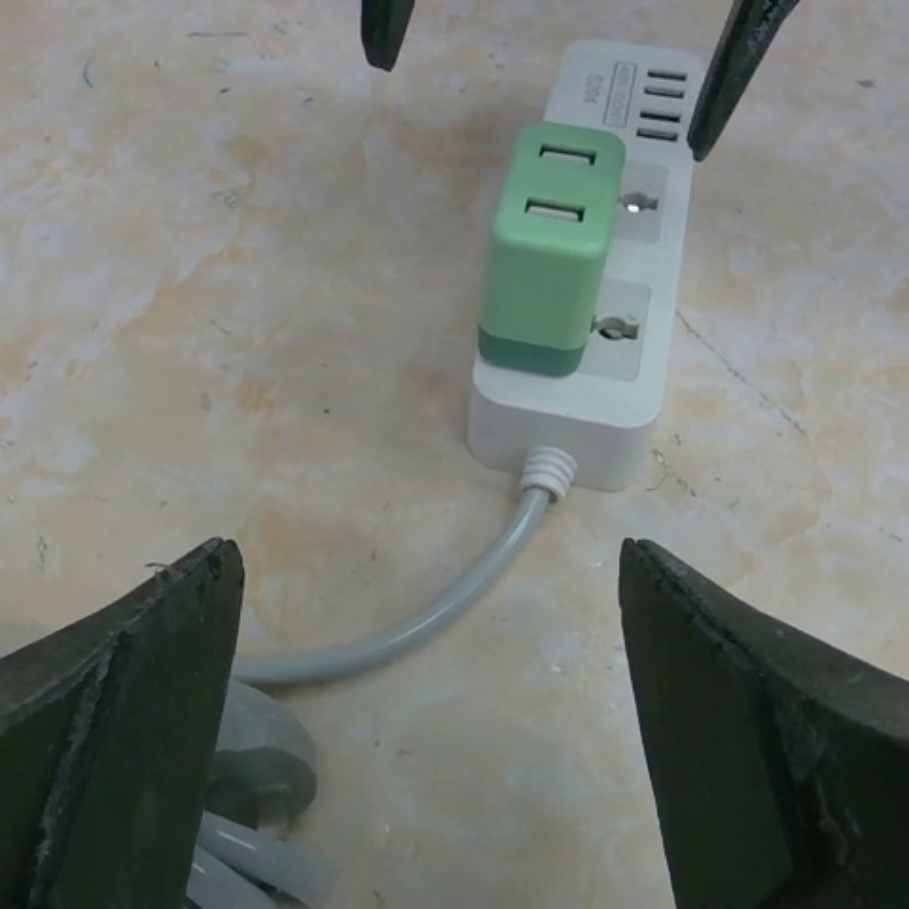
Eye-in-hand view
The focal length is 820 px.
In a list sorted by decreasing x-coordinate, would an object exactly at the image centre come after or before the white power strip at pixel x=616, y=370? After
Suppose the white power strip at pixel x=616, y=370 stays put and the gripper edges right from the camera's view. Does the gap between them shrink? Yes
